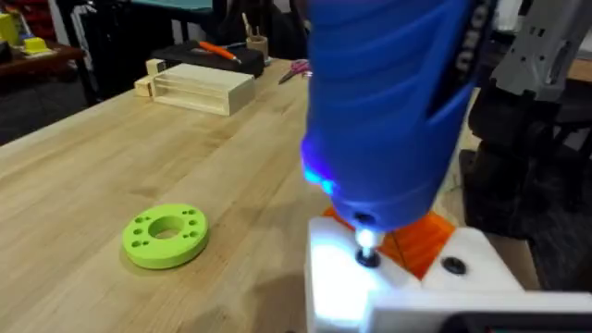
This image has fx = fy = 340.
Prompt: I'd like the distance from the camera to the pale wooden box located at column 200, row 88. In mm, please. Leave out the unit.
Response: 676

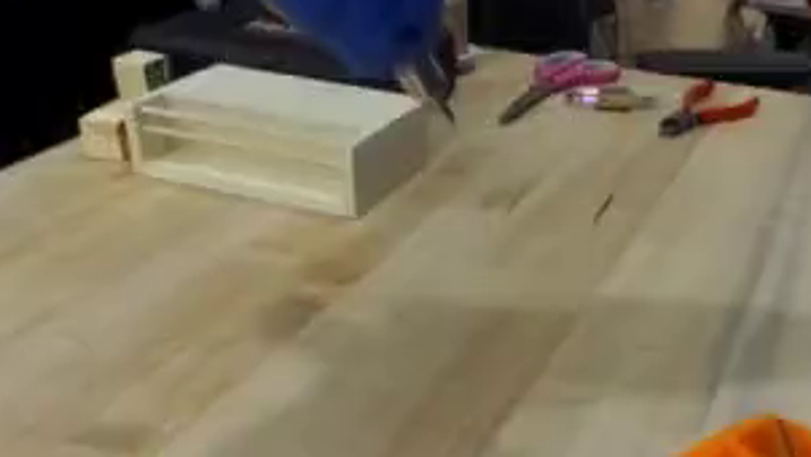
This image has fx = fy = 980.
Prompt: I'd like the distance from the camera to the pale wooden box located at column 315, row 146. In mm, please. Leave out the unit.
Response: 658

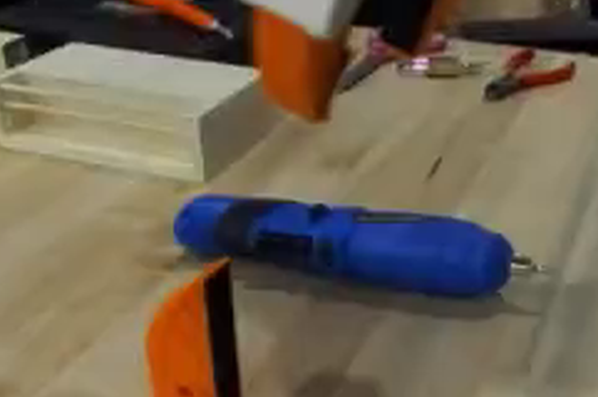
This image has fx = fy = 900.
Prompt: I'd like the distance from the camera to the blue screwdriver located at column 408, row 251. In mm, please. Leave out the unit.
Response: 512

